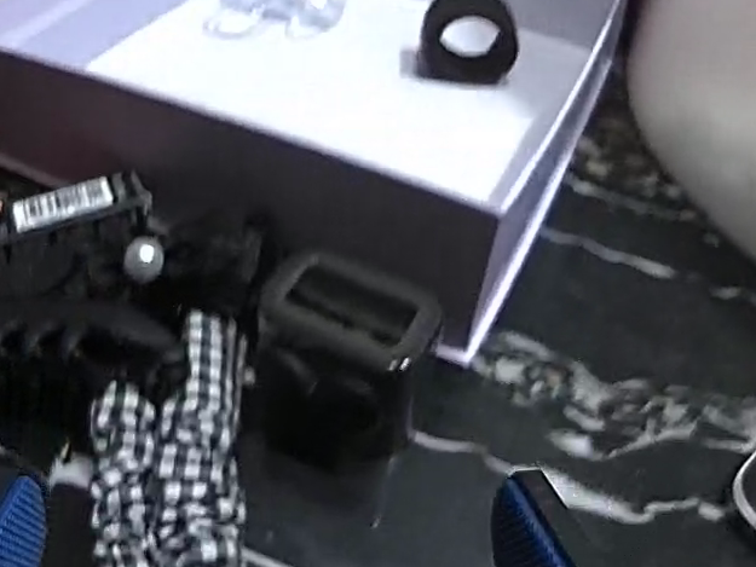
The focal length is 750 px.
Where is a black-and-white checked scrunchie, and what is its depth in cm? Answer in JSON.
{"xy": [165, 486], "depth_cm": 16.2}
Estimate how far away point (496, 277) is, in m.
0.215
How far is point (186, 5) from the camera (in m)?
0.384
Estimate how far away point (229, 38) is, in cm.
35.7
